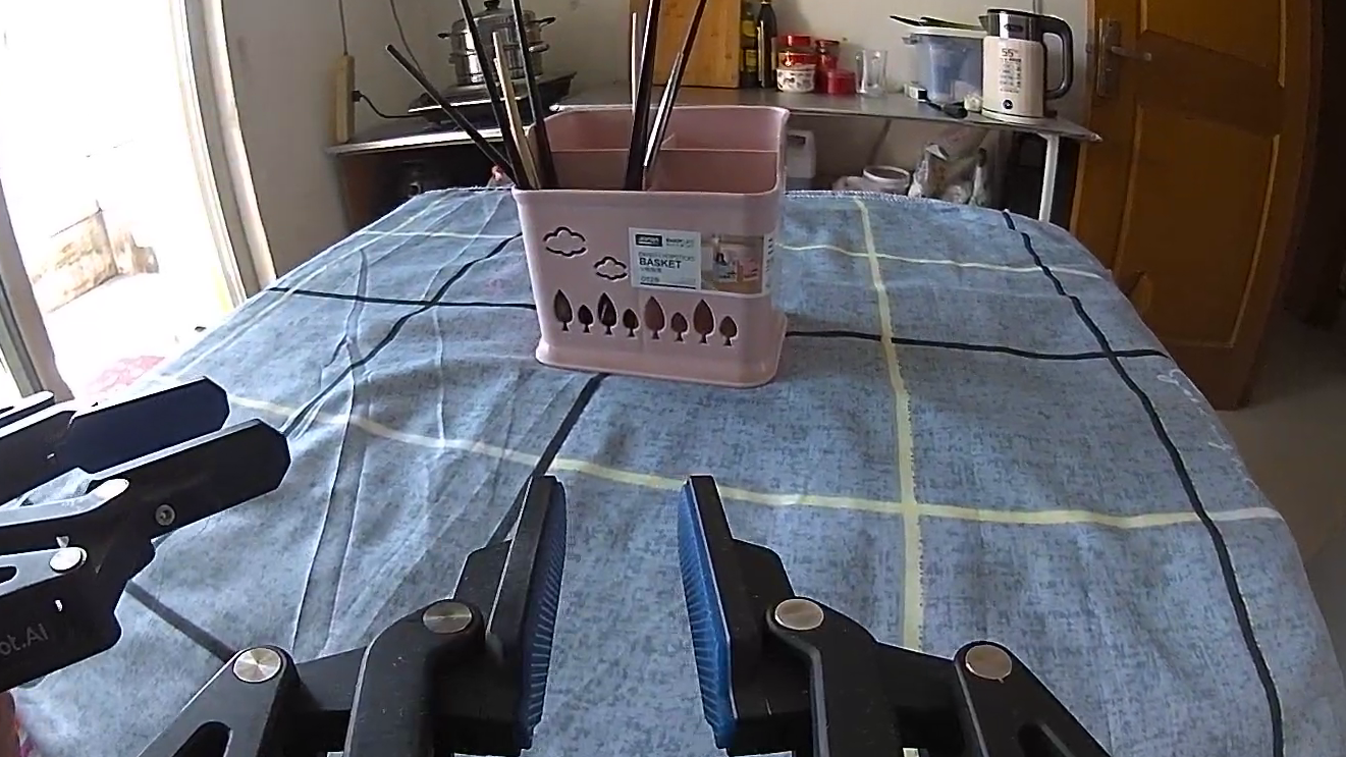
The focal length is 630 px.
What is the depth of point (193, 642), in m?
0.195
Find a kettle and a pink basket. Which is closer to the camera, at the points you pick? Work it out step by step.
Kettle: pixel (1014, 35), depth ≈ 97.2 cm
Pink basket: pixel (662, 283), depth ≈ 33.8 cm
Depths: 33.8 < 97.2
Closer: pink basket
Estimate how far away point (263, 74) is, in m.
1.247
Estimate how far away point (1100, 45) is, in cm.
95.8
